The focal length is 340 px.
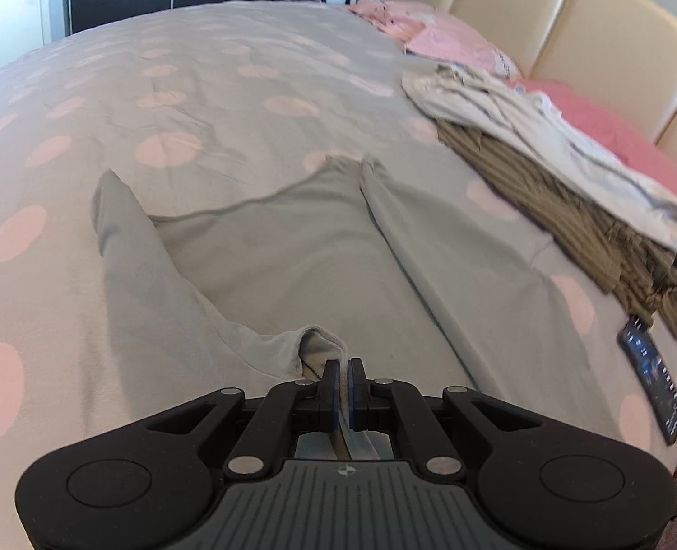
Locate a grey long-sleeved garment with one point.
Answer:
(298, 255)

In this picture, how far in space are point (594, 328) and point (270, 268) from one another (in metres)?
0.310

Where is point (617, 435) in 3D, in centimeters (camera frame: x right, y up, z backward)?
(24.5, -13.9, -19.4)

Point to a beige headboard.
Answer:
[615,44]

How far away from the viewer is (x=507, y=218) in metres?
0.334

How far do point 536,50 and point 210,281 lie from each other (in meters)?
1.149

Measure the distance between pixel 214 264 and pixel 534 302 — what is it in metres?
0.267

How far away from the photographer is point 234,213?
10.23 inches

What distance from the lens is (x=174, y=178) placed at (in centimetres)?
27.5

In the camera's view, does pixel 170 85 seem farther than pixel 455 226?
Yes

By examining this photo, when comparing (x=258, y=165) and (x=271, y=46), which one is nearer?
(x=258, y=165)

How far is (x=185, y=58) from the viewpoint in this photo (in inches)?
19.13

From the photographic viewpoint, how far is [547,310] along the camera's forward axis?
262mm

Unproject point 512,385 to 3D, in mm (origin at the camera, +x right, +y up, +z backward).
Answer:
(125, -79, -211)

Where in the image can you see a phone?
(650, 378)

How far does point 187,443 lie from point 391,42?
3.279 ft

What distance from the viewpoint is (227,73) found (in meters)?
0.450

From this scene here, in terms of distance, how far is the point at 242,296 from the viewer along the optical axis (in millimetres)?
215

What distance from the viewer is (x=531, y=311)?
10.15 inches

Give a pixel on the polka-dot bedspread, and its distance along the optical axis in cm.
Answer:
(208, 76), 43.6 cm

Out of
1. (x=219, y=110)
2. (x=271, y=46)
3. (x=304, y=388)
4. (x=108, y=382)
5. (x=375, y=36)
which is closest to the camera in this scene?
(x=304, y=388)
